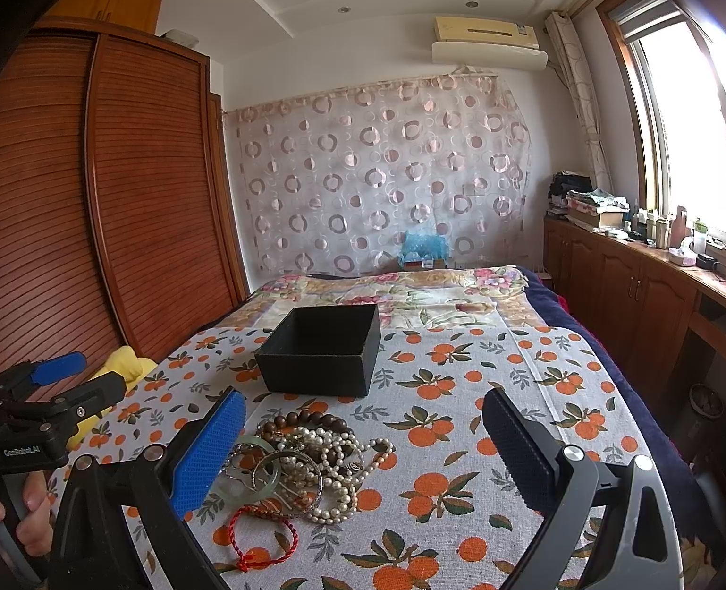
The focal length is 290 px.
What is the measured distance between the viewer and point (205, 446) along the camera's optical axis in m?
0.071

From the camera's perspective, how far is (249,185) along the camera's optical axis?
2131 millimetres

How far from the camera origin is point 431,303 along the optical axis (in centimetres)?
119.9

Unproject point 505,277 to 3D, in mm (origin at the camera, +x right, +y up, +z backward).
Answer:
(702, 93, -1318)

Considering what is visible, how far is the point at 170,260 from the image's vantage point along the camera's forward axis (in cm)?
98.6

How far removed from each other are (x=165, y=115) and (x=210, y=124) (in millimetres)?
326

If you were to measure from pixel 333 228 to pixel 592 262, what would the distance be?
71.02 inches

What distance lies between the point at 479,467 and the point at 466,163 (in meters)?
2.080

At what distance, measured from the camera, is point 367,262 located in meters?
2.242

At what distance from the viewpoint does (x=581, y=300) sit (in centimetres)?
141.6

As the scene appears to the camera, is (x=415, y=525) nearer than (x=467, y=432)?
Yes

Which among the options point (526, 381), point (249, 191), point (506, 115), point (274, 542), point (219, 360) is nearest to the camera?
point (274, 542)

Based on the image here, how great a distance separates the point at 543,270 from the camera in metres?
1.965

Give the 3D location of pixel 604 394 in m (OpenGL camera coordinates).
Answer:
(0.273, -0.107, -0.228)

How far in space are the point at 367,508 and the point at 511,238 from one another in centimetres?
216.7

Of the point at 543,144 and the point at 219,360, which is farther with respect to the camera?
the point at 543,144

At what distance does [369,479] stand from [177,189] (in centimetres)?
128.1

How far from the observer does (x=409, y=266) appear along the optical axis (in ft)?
6.507

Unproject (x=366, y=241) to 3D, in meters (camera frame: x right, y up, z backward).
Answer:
(0.026, 0.404, -2.185)

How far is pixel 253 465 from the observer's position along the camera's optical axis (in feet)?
0.742

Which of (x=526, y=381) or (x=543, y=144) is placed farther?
(x=543, y=144)

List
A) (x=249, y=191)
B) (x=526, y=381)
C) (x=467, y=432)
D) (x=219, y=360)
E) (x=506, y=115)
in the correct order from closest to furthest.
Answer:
(x=467, y=432)
(x=526, y=381)
(x=219, y=360)
(x=506, y=115)
(x=249, y=191)

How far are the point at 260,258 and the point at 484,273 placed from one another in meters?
1.777
